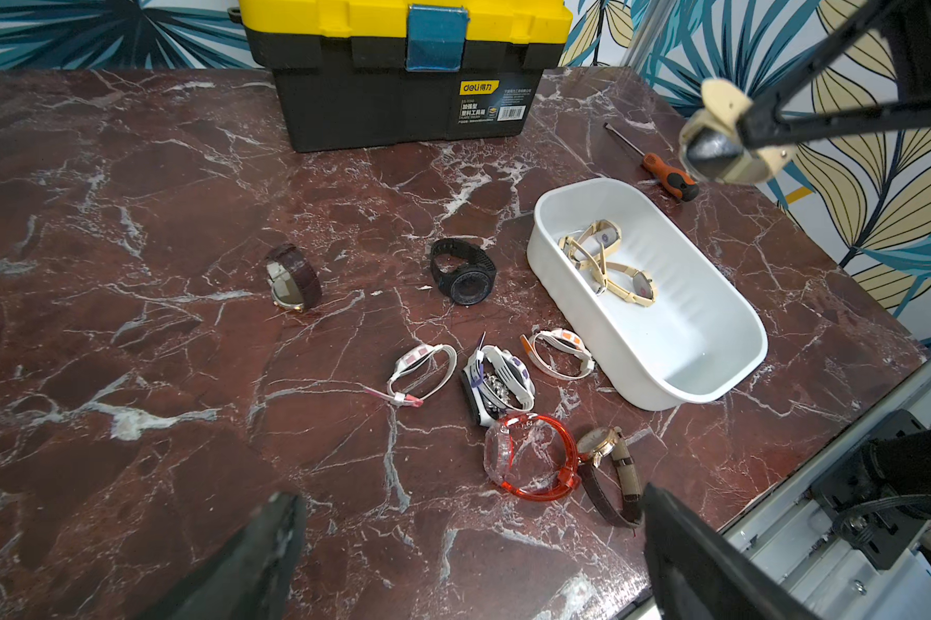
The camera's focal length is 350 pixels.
Operator: does the tool need to go right to center on the box at [692, 341]
Answer yes or no.
Robot: yes
Operator: I need the approach-axis distance from the fingertips to the box at [692, 341]. Reply in plain English.
Robot: It's 27.8cm.
